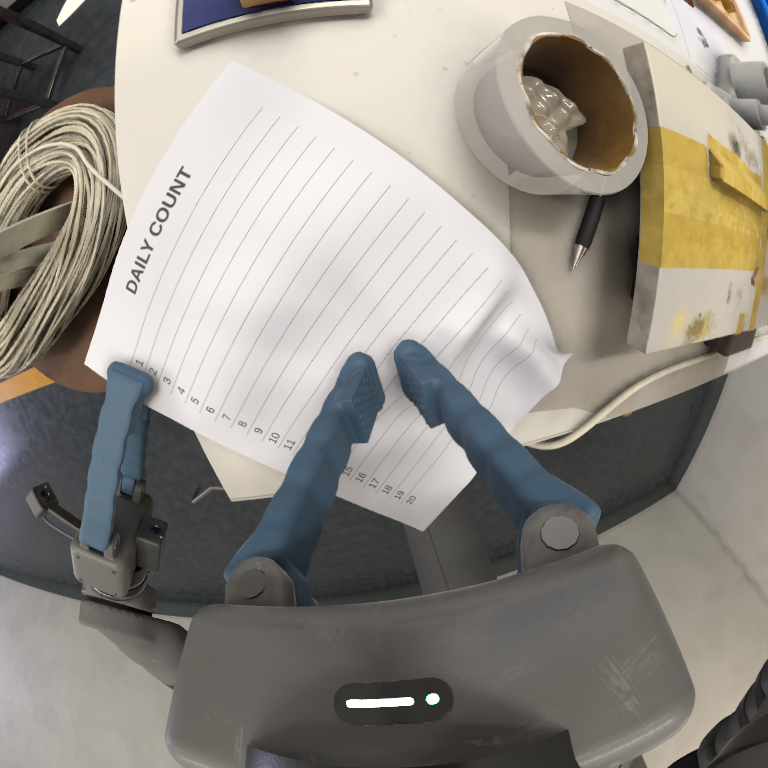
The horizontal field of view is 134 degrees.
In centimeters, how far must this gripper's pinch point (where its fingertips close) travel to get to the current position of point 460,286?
6.5

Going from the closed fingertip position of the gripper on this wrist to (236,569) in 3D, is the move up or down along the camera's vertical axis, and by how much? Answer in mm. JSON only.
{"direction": "down", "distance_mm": 57}

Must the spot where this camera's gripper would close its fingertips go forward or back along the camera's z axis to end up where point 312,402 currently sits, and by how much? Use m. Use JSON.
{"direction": "forward", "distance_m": 0.027}

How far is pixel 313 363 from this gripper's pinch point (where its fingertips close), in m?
0.05

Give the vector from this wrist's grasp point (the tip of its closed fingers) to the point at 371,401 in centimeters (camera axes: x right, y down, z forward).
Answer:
(-0.9, 1.5, -1.7)

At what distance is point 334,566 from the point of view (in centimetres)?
156.4

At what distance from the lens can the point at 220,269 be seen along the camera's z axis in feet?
0.51

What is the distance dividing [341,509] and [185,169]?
1386mm

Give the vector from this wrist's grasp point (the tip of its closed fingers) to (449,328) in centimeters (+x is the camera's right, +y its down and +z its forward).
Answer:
(3.6, -2.6, 1.2)

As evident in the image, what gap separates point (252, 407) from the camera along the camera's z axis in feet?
0.65

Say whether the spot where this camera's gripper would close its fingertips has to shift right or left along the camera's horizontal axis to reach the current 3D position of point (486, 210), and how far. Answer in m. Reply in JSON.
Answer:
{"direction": "right", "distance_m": 0.057}

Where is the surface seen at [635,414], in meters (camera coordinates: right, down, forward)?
(1.397, 0.169, 1.448)

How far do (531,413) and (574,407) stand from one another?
47 mm

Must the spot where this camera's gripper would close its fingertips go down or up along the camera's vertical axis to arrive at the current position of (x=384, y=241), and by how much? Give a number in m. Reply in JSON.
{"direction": "up", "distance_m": 0.070}

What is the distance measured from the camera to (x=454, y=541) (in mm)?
580

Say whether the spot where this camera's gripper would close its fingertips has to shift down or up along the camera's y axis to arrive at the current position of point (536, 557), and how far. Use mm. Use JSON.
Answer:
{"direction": "down", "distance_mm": 44}

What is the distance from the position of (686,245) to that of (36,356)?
92.9cm

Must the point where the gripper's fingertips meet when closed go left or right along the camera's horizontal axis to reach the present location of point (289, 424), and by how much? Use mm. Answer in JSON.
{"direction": "left", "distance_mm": 65}

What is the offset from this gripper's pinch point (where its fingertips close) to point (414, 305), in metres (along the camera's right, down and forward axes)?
(0.015, -0.039, 0.008)

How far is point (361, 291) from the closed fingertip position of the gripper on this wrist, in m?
0.05
